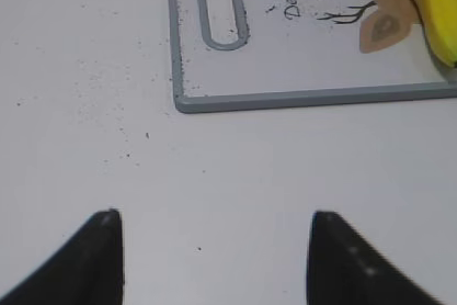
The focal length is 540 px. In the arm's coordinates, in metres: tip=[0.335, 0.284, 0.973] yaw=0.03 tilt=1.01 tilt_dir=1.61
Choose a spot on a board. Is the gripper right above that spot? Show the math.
Board: at (334, 91)
Where the gripper would land: below the image
Gap right in the image ≈ 0.097 m
Gap up in the image ≈ 0.221 m
Image right, in the arm's axes = (cos(yaw), sin(yaw)) = (cos(0.03), sin(0.03)) = (1.000, 0.030)
Image up, in the arm's axes = (-sin(yaw), cos(yaw)) = (-0.030, 1.000)
Move = gap right · image right + gap up · image up = 0.097 · (1.000, 0.030) + 0.221 · (-0.030, 1.000) = (0.090, 0.224) m
Target = tip + move = (0.335, 0.284) + (0.090, 0.224) = (0.425, 0.508) m
Length of the move = √(0.090² + 0.224²) = 0.241 m
Lined up (within 0.02 m)? 0.241 ≥ 0.02, so no
